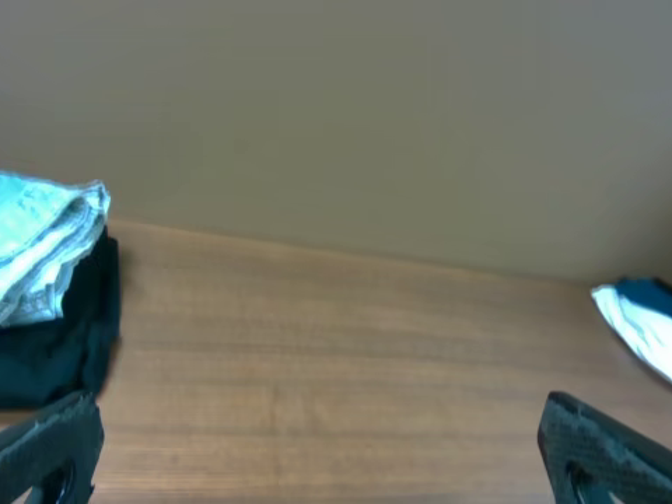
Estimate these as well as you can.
Compared with the point at [174, 119], is the point at [430, 469] closer to the camera? Answer yes or no.
=> yes
Distance of the point at [473, 147] from the lens? Use meters.
=> 0.633
The point at [317, 198] or the point at [592, 468]: which one is farther away from the camera?
=> point at [317, 198]
Depth estimate for the point at [219, 364], please. Use meters.
=> 0.408
How far off is the point at [55, 293] from whoever took this picture? Use meters.
=> 0.340
